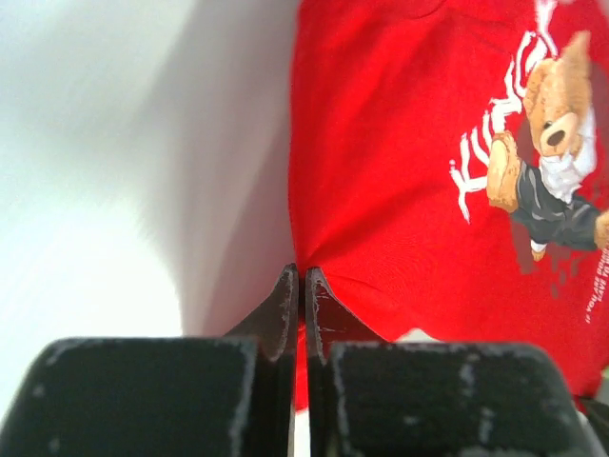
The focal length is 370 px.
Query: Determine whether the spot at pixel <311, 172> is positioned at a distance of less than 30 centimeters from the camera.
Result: yes
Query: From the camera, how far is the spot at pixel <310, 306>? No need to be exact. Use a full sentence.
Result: The image puts the spot at pixel <310, 306> at a depth of 10 centimeters.
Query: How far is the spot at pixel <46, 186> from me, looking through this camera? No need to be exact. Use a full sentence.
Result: The z-distance from the camera to the spot at pixel <46, 186> is 19 centimeters.
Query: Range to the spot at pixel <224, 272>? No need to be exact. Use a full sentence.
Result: Along the camera's viewing axis, the spot at pixel <224, 272> is 24 centimeters out.
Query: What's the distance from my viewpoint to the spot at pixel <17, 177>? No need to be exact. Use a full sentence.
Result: The range from the camera to the spot at pixel <17, 177> is 18 centimeters.
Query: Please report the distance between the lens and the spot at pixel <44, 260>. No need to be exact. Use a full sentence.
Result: From where the picture was taken, the spot at pixel <44, 260> is about 19 centimeters away.
